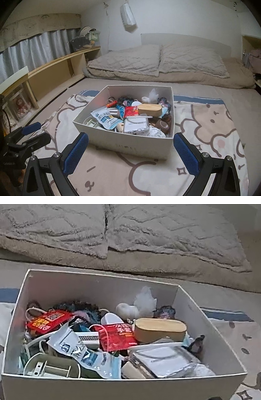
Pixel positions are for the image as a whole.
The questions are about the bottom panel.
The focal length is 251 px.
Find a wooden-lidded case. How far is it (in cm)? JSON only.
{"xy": [159, 329], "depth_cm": 38.2}
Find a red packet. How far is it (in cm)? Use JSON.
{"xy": [118, 337], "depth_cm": 39.7}
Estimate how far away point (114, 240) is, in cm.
85.0
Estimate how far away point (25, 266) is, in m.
0.756
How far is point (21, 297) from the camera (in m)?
0.367
